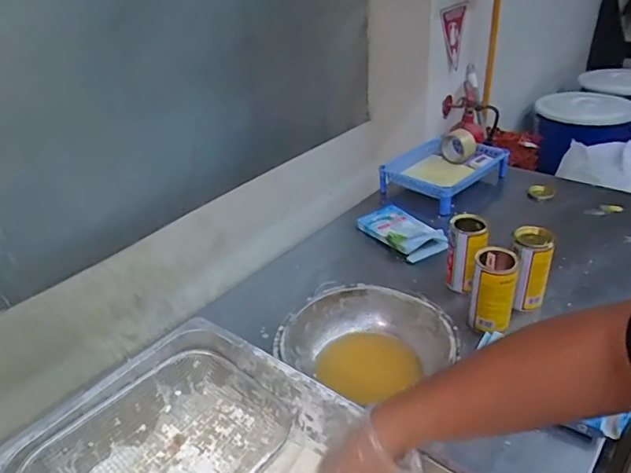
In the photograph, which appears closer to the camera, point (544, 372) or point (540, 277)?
point (544, 372)

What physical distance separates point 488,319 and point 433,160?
0.660m

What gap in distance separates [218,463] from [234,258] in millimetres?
774

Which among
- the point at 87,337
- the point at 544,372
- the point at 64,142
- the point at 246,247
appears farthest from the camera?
the point at 246,247

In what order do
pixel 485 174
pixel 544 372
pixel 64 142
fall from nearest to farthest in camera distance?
pixel 544 372 → pixel 64 142 → pixel 485 174

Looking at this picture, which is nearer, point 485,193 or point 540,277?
point 540,277

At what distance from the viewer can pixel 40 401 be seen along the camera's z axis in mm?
1054

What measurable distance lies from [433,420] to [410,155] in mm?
1032

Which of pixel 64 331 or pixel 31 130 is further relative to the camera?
pixel 64 331

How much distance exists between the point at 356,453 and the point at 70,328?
81.1cm

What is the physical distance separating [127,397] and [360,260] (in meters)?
0.566

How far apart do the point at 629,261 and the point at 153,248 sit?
1.048m

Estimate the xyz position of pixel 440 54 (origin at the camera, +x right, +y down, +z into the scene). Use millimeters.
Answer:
(380, -551, 1465)

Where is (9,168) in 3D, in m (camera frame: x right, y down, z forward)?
(-0.549, -0.122, 0.869)

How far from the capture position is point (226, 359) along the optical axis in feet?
2.330

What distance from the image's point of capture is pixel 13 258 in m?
0.907

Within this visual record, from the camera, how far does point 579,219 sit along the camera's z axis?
1079 mm

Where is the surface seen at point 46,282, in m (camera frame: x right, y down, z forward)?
(-0.541, 0.092, 0.972)

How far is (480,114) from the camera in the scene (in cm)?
163.7

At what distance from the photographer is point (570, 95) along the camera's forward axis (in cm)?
242.8

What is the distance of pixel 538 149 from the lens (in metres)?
2.133

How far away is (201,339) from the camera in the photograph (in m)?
0.715

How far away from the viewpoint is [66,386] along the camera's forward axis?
42.91 inches
